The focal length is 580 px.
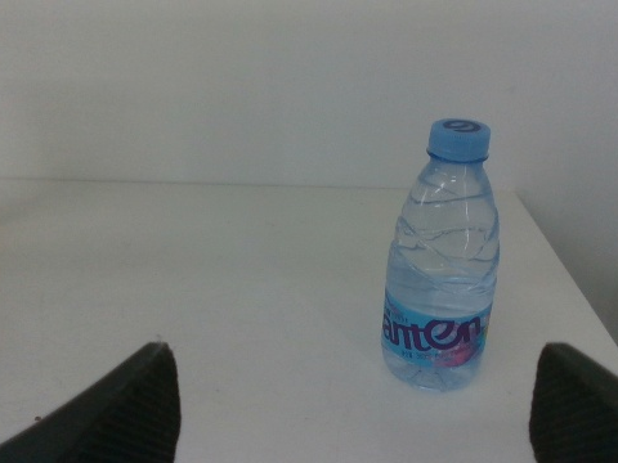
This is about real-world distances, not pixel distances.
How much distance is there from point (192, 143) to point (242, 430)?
382 mm

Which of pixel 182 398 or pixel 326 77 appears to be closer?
pixel 182 398

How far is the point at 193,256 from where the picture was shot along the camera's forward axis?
0.514m

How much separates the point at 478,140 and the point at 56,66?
18.93 inches

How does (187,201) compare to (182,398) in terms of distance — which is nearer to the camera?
(182,398)

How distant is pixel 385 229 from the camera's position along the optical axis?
57.4 centimetres

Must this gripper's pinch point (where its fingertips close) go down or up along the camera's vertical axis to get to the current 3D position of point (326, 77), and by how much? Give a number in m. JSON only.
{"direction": "up", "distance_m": 0.191}

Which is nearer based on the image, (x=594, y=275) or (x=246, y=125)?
(x=246, y=125)

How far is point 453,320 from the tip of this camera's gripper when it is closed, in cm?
23.1

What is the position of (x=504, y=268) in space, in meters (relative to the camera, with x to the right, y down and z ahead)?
(0.175, 0.033, 0.518)

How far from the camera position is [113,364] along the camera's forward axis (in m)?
0.387

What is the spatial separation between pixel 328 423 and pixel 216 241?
0.781ft

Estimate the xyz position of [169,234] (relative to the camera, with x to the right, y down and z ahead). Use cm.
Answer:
(-13.0, 0.3, 54.9)

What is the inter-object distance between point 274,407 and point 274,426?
0.050 ft

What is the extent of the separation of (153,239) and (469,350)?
31.1 cm

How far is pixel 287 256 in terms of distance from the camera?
521 mm

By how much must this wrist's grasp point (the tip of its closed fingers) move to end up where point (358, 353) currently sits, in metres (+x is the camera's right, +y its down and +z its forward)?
(0.025, 0.054, 0.289)

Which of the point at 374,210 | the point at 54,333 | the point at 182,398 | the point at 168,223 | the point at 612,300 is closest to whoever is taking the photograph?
the point at 182,398

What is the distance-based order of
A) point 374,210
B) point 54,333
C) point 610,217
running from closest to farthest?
point 54,333 → point 374,210 → point 610,217

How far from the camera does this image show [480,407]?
1.204 feet

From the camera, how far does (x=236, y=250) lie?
0.527m

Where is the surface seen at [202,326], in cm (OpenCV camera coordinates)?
(-7.7, 6.9, 42.6)

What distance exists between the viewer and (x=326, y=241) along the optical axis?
1.796 ft

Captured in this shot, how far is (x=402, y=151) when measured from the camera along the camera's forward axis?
0.642 metres

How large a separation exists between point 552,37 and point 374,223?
10.08 inches

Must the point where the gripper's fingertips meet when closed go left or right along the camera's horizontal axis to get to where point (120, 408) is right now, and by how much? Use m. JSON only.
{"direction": "left", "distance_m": 0.039}

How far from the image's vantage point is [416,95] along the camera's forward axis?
2.004 feet
